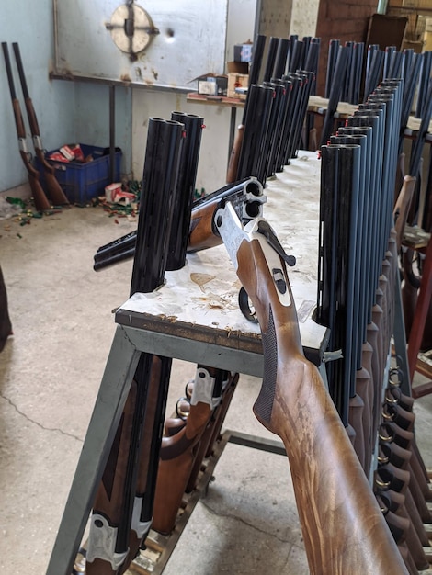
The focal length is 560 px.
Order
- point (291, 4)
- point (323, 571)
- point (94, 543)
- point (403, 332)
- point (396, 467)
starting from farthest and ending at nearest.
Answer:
point (291, 4) > point (403, 332) > point (396, 467) > point (94, 543) > point (323, 571)

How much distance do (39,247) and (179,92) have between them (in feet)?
4.88

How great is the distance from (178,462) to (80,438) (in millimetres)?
712

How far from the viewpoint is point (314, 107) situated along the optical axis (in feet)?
6.90

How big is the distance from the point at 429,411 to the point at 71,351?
4.73ft

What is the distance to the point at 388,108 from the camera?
42.1 inches

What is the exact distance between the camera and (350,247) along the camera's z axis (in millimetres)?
748

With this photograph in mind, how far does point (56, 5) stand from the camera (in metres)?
4.04

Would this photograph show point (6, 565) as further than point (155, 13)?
No

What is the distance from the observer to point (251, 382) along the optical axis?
2244 millimetres

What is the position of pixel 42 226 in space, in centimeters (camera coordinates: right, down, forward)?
(-114, -40, 371)

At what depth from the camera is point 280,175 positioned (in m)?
1.42

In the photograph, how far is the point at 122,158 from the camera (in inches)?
179

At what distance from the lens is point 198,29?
3.77m

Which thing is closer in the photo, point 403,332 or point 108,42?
point 403,332

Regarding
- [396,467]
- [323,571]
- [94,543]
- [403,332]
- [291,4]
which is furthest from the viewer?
[291,4]

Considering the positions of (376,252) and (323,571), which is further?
(376,252)

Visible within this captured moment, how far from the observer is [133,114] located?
4402 mm

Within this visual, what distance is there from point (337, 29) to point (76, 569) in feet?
11.0

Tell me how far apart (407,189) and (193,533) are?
1.17m

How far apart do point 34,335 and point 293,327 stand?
6.54 feet

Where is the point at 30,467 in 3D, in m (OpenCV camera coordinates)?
(-0.56, 0.54, 1.70)

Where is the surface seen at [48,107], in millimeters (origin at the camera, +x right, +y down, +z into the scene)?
(-1254, -1350, 4223)
